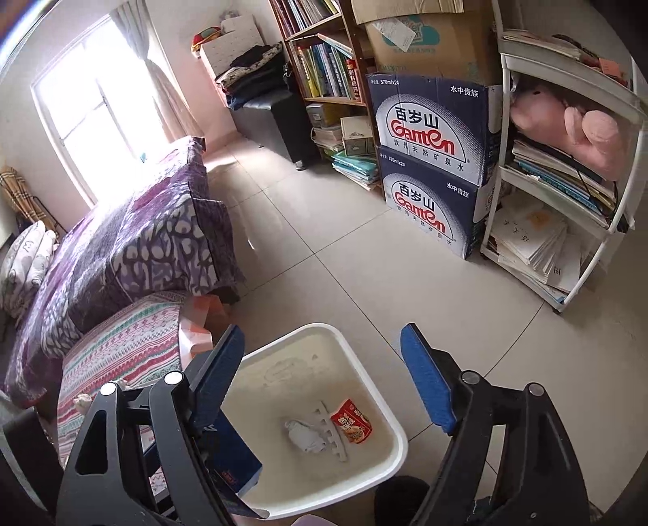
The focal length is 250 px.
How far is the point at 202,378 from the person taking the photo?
0.07m

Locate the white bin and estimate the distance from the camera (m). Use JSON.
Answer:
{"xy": [377, 401], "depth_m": 0.239}

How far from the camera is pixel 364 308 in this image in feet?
2.05

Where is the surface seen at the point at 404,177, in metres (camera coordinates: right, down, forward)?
(0.232, -0.252, 0.664)

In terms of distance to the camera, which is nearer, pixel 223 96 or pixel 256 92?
pixel 256 92

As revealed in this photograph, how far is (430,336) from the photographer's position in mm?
528

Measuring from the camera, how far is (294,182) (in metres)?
1.15

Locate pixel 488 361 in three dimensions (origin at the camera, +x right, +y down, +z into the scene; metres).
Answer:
(0.369, 0.218, 0.441)

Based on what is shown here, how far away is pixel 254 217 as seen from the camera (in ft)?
3.40

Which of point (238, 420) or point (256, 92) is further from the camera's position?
point (256, 92)

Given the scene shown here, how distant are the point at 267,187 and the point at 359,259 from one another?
2.318ft

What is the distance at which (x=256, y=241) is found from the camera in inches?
36.31

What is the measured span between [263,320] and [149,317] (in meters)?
0.32

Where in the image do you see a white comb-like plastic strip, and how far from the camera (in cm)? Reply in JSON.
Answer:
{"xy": [330, 437], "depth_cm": 38.7}

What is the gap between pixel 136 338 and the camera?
39.1cm

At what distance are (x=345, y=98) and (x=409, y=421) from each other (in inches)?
38.22

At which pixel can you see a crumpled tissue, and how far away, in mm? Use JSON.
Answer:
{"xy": [302, 435], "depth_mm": 398}

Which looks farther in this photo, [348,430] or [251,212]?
[251,212]

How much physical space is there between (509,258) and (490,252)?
0.193ft

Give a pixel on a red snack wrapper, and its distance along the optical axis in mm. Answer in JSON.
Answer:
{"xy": [351, 421], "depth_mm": 398}

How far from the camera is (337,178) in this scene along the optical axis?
1074mm
